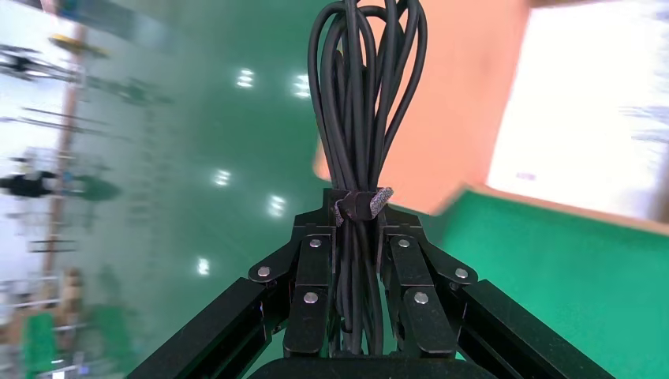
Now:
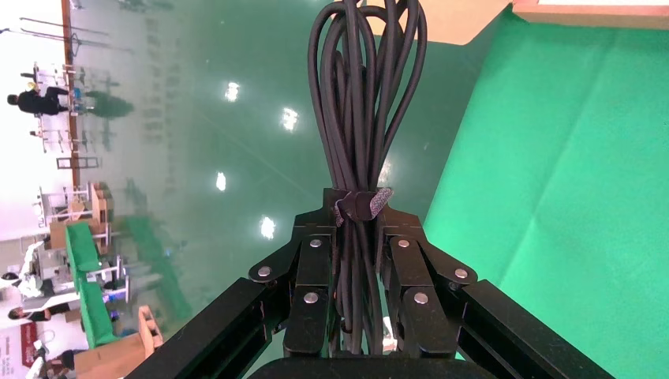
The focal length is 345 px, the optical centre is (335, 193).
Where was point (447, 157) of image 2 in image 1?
hidden
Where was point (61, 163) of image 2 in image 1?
[34, 246]
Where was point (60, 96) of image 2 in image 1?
[46, 180]
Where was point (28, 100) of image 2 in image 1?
[14, 183]
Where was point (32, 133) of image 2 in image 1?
[10, 215]
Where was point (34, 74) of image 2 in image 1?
[24, 158]
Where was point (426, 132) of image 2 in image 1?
hidden
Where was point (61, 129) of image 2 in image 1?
[43, 212]
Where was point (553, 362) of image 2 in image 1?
on the gripper
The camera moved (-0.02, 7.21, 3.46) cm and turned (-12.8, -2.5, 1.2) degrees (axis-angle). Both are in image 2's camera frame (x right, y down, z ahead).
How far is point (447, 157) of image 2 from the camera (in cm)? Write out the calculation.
In image 1: hidden, so can't triangulate
Depth by eye ≈ 42.7 cm
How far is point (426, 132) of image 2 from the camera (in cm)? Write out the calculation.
In image 1: hidden, so can't triangulate
Depth by eye ≈ 44.0 cm
